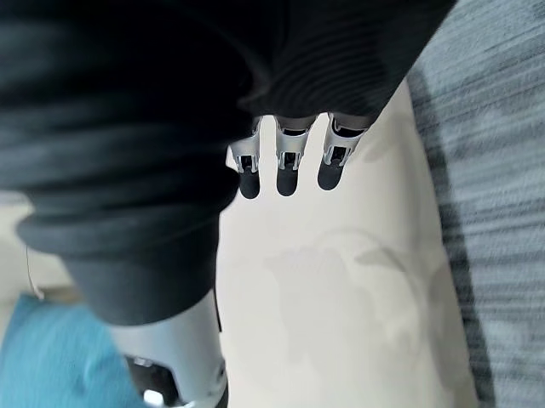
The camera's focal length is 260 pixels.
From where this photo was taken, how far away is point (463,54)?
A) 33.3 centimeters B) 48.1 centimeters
B

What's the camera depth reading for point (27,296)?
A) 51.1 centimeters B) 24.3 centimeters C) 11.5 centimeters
A

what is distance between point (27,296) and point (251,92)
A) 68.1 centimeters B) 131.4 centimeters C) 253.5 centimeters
A

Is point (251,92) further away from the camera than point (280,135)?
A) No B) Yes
A

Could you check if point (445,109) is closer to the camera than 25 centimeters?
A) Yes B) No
B

